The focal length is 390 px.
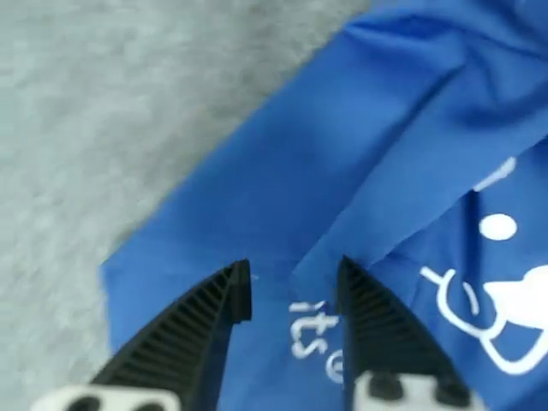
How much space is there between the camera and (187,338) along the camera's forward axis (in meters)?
0.10

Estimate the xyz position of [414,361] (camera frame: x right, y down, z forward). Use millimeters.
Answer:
(31, 33, 82)

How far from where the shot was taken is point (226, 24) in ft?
0.41

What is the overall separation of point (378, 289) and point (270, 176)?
0.168ft

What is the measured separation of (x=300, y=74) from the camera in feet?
0.42

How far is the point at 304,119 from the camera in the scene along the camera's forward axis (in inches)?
5.16

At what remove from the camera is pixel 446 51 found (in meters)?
0.12

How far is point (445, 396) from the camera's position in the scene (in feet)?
0.23

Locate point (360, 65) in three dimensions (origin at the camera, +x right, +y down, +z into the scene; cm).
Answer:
(3.1, -4.5, 12.8)

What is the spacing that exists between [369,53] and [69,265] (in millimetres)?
129

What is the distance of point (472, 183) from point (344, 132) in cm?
4.2

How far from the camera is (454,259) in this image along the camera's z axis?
13.1 centimetres

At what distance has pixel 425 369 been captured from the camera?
0.261 ft

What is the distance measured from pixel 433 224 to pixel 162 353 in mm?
93

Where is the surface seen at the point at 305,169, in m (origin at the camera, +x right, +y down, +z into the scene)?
(0.013, -0.011, 0.133)

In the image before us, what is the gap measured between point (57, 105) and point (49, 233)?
4.6cm

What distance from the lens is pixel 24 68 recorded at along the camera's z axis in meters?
0.14

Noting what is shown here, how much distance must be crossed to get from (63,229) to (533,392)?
6.73 inches
